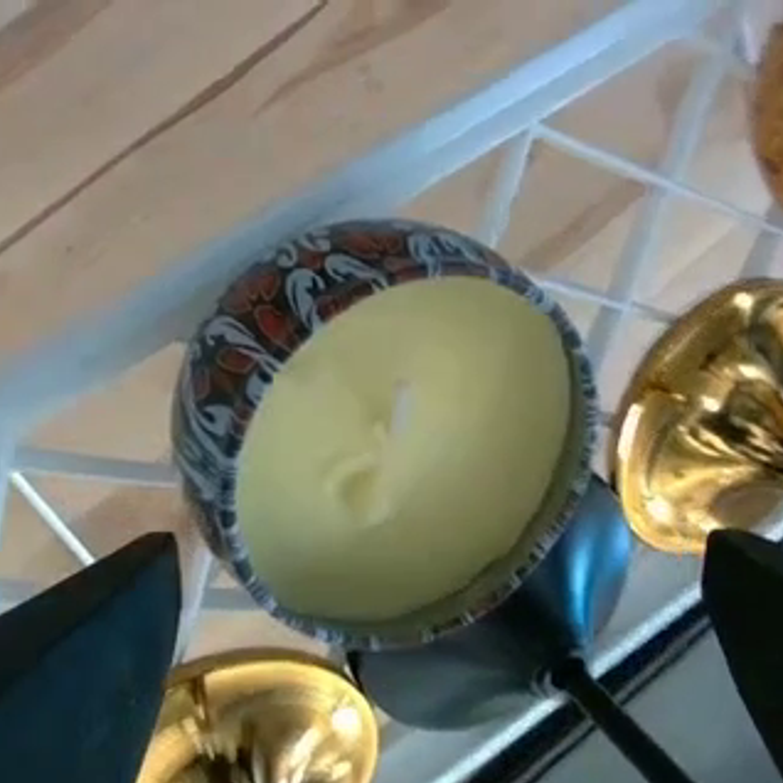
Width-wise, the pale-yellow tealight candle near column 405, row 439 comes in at 5.6cm.
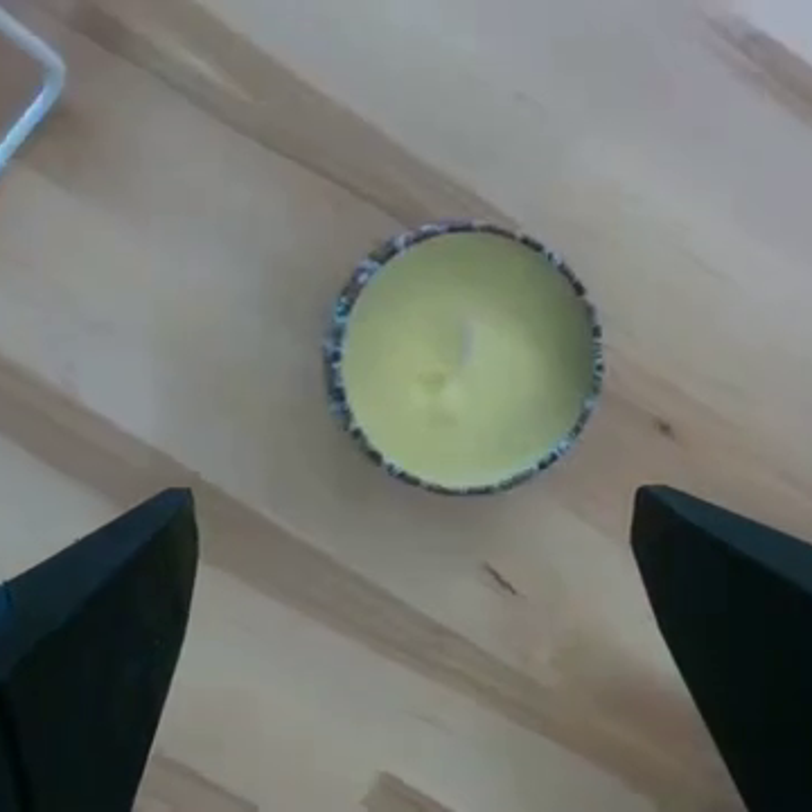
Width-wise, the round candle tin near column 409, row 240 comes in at 6.1cm.
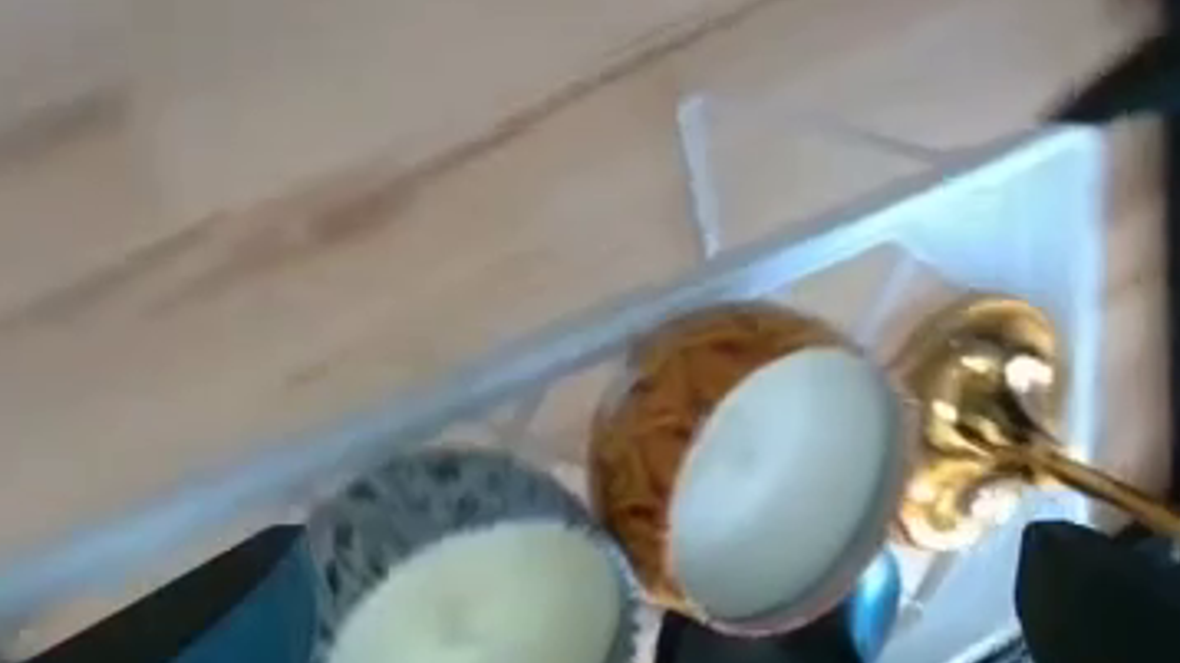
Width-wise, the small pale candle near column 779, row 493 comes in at 5.6cm.
